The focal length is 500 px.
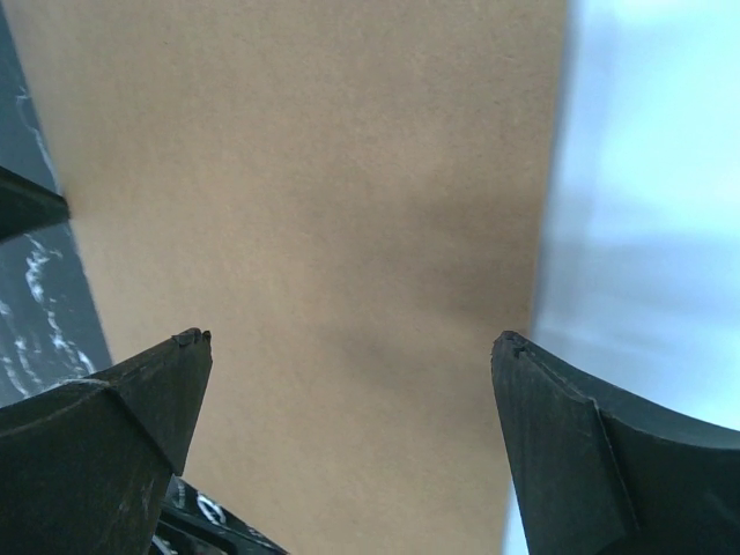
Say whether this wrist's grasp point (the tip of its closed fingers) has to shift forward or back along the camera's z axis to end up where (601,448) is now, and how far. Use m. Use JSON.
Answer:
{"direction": "back", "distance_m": 0.070}

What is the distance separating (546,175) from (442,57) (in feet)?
0.169

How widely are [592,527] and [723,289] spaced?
10.2 cm

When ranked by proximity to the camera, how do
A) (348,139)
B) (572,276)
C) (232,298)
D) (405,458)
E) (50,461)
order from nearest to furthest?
(50,461) → (572,276) → (348,139) → (405,458) → (232,298)

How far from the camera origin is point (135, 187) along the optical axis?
276 millimetres

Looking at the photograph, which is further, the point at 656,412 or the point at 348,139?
the point at 348,139

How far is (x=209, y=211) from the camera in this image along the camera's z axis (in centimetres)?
25.2

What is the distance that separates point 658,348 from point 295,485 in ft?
0.742

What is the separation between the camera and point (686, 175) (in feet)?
0.466

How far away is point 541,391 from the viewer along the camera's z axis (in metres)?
0.106

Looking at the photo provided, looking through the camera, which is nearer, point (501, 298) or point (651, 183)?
point (651, 183)

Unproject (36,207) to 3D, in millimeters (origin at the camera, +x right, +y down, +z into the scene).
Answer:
(-202, -42, 302)

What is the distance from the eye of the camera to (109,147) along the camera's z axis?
0.902 feet

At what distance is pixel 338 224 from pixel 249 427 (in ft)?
0.535

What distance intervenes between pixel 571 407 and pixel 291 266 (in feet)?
0.546

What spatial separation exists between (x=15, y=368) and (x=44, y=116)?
1.064 ft

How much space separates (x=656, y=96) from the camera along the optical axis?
5.45 inches

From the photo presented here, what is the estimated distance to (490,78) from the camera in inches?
6.27

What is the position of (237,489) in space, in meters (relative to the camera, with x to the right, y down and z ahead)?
(-0.094, 0.150, 0.351)

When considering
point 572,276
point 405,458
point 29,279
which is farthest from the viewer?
point 29,279

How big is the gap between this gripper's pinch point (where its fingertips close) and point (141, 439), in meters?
0.062

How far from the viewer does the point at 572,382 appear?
9.9 cm

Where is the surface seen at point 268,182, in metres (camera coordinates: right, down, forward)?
(-0.045, -0.042, 0.224)

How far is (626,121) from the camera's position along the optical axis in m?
0.145

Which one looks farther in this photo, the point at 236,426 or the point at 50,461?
the point at 236,426

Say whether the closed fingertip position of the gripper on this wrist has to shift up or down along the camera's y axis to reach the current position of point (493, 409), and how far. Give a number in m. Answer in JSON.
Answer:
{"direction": "down", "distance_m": 0.035}

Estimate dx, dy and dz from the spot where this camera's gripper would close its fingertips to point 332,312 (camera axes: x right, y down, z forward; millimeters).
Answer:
(-11, -3, 85)
